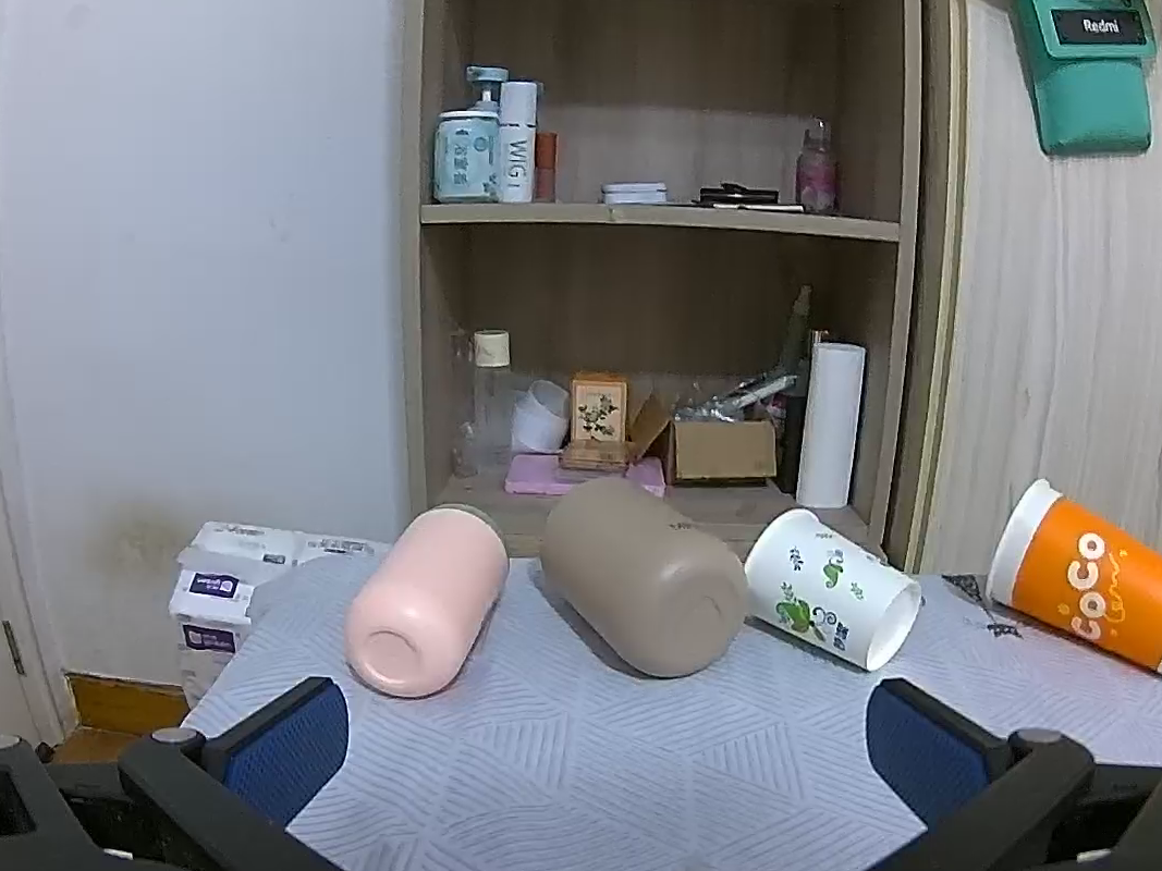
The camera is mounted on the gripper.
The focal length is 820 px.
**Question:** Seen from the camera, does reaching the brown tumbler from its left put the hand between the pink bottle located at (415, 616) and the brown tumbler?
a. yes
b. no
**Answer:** a.

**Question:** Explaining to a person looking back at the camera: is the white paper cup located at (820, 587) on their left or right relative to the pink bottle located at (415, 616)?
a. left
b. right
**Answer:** a.

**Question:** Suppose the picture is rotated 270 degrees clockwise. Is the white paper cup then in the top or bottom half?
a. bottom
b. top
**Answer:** b.

